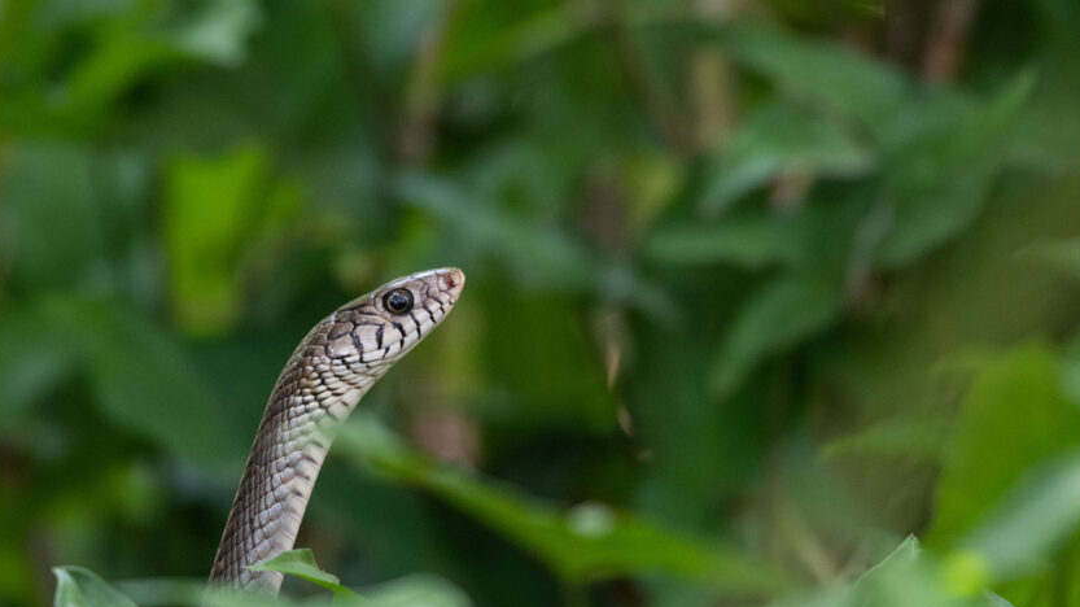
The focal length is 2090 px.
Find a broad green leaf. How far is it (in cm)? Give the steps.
Position in the image: (559, 531)
Endpoints: (336, 448), (778, 586)
Span in pixels = √((778 − 336)² + (586 − 448)²) = 463 px
Actual span ≈ 10.5 cm
Distance = focal length × actual span ÷ span in pixels = 2090 × 10.5 ÷ 463 = 47.4 cm
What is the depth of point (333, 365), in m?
0.547
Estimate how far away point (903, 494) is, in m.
0.687
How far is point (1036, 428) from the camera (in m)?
0.394
